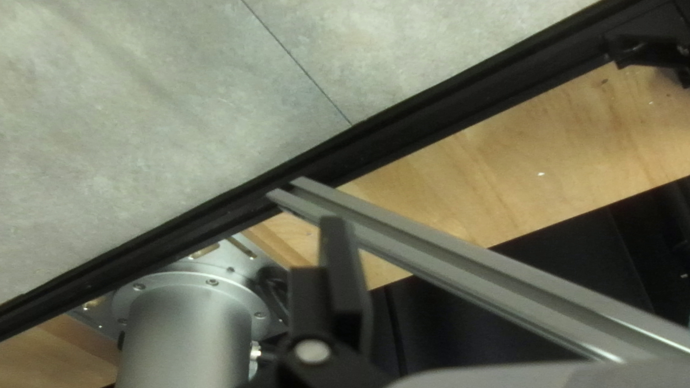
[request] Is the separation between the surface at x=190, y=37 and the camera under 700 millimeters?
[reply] yes
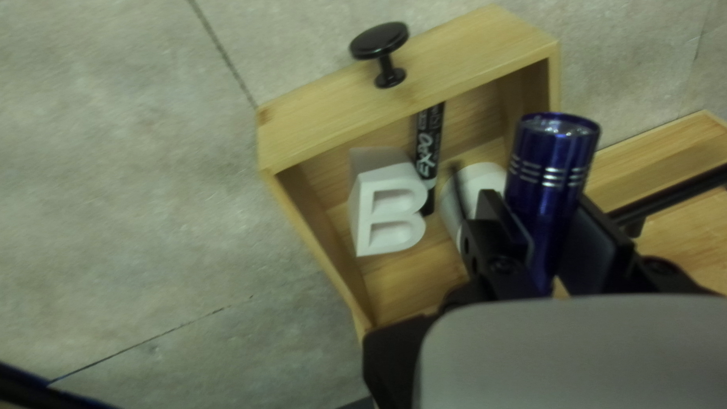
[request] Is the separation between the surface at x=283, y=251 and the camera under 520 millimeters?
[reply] yes
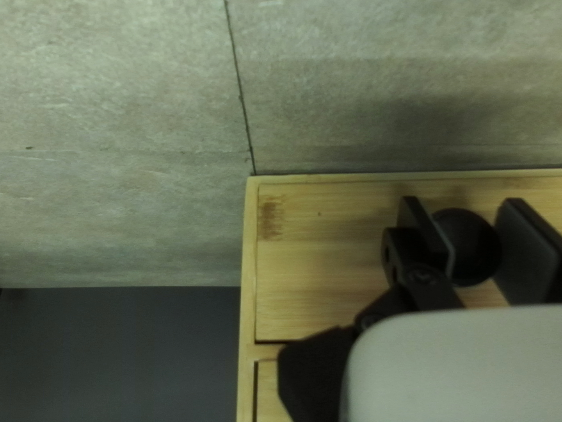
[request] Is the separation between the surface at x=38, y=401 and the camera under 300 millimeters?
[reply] no
